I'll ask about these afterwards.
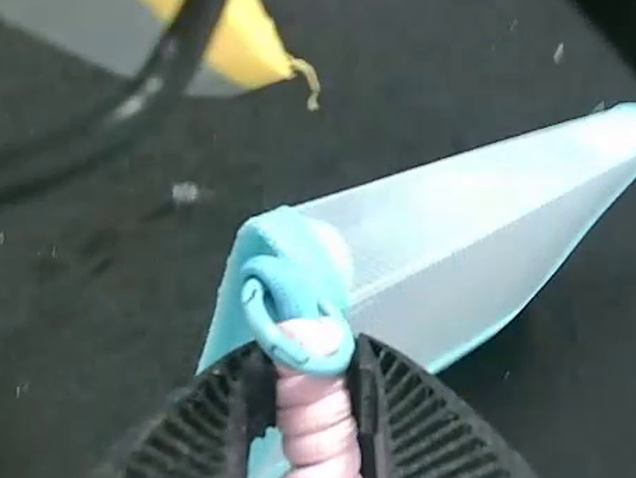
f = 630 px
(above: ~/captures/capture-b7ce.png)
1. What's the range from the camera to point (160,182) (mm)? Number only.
313
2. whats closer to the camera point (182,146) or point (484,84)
point (182,146)
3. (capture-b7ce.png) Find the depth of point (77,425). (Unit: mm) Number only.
259
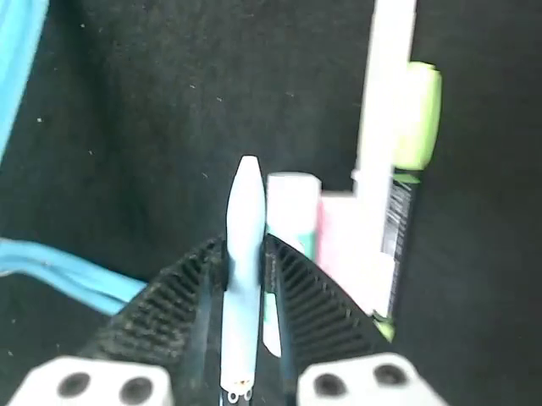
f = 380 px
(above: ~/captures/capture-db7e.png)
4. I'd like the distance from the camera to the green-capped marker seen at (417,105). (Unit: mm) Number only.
151
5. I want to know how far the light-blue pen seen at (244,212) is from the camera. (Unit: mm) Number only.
129
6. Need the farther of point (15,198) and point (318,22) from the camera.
point (15,198)
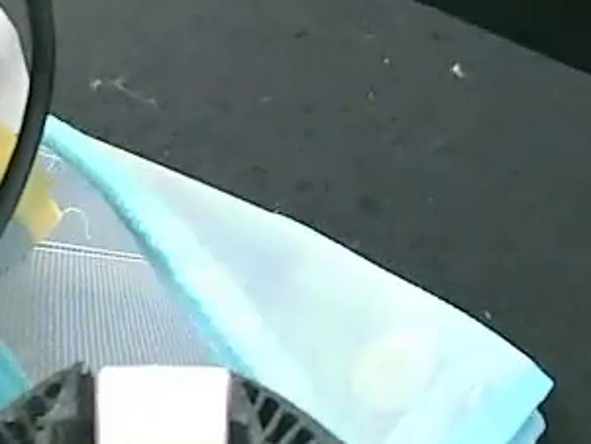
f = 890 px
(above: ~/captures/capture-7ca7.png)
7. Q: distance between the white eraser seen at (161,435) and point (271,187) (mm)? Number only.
246
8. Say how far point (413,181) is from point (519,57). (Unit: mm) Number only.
112
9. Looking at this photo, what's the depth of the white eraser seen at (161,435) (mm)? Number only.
123
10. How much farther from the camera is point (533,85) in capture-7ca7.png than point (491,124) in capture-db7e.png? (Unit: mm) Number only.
276
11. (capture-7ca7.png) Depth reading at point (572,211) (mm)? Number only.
375
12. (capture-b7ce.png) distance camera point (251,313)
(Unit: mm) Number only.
117
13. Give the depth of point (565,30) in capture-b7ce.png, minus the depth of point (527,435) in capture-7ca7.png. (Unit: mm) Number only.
151
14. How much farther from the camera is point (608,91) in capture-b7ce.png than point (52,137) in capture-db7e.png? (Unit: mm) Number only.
250
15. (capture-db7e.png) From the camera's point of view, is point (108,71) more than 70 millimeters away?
Yep.
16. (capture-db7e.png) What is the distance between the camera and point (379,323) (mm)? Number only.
180
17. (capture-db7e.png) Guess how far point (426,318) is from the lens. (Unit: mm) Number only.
183
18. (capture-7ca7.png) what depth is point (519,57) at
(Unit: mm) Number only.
449
